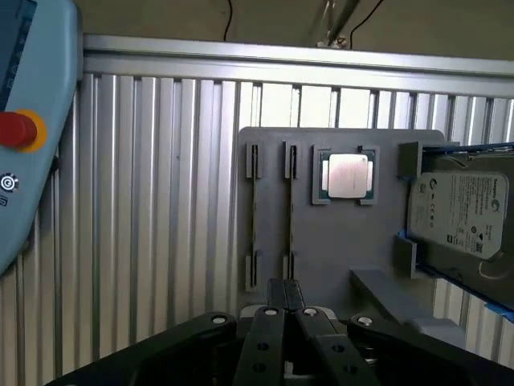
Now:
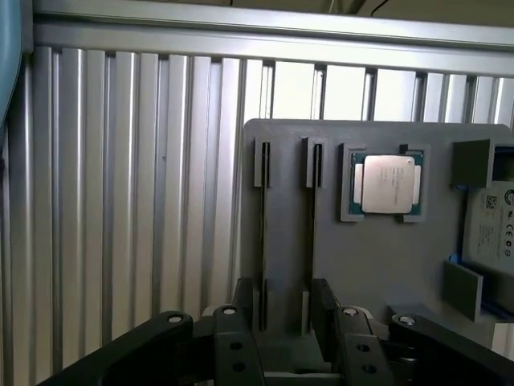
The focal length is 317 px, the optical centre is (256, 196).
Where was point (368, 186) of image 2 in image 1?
[332, 178]
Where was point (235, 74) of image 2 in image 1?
[232, 93]
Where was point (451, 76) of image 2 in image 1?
[397, 93]
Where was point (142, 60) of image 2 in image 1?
[161, 83]
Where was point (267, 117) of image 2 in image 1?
[257, 125]
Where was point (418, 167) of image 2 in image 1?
[370, 163]
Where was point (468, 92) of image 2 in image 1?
[412, 105]
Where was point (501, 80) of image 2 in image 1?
[436, 95]
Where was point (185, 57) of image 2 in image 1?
[193, 80]
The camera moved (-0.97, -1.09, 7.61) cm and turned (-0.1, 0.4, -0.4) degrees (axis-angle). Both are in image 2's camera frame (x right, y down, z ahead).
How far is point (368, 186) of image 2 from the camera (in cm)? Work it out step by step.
In image 1: (332, 178)
Lens distortion: small
Corrected for the turn = (332, 178) rotated by (0.1, -0.4, 0.4) degrees = (330, 178)
Parallax in x = 330 - 368 = -38 px
Pixels from centre = 330 - 256 = 74 px
Depth = (focal length · move right - pixels from centre · move ahead) / parallax = (317 · (-0.97) - 74 · 7.61) / (-38) = (-307.49 - 563.14) / (-38) = -870.63 / (-38) = 22.9 cm
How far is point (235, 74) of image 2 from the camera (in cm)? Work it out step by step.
In image 1: (232, 93)
Lens distortion: small
Corrected for the turn = (232, 93) rotated by (0.1, -0.4, 0.4) degrees = (230, 92)
Parallax in y = 92 - 74 = 18 px
Pixels from centre = 92 - 196 = -104 px
Depth = (focal length · move down - pixels from centre · move ahead) / parallax = (317 · (-1.09) - (-104) · 7.61) / 18 = (-345.53 - (-791.44)) / 18 = 445.91 / 18 = 24.8 cm
